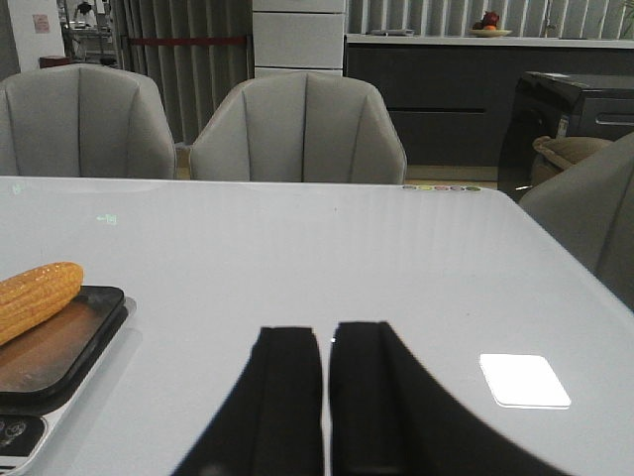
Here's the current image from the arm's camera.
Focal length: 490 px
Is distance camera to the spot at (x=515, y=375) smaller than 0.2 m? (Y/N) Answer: N.
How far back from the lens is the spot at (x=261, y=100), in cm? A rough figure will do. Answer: Approximately 115 cm.
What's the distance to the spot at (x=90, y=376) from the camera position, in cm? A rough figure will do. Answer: Approximately 37 cm.
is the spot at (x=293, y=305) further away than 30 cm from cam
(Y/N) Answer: Y.
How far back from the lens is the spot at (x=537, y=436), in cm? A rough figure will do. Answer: Approximately 35 cm.
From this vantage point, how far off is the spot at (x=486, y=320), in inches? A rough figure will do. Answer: Approximately 19 in.
